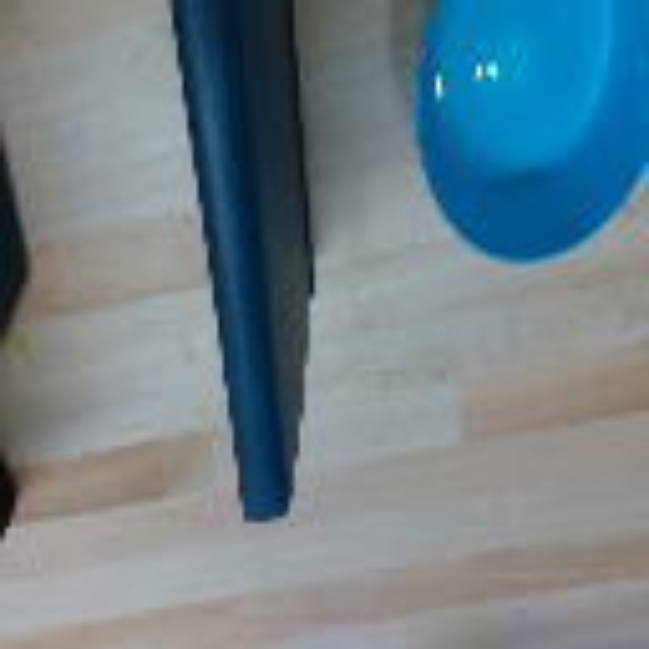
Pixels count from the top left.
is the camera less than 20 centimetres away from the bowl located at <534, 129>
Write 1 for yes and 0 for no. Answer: 0
